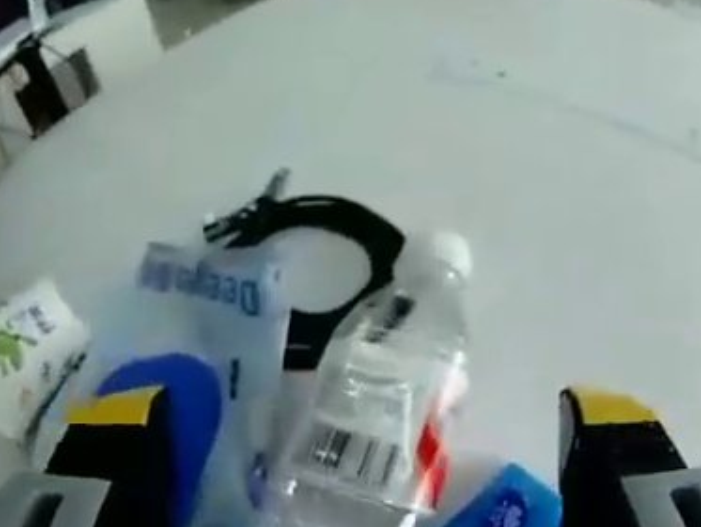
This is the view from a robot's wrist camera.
How far is the spot at (x=514, y=127) from me, looking through this camera?
a. 0.536 m
b. 0.270 m
b
How far is the spot at (x=109, y=200) from me, looking through this camera?
a. 0.070 m
b. 0.286 m
c. 0.142 m
b
How far is the spot at (x=171, y=358) from me, looking through this camera?
a. 0.342 m
b. 0.172 m
b
How far is the spot at (x=149, y=315) from me, looking through this camera?
a. 0.190 m
b. 0.360 m
a
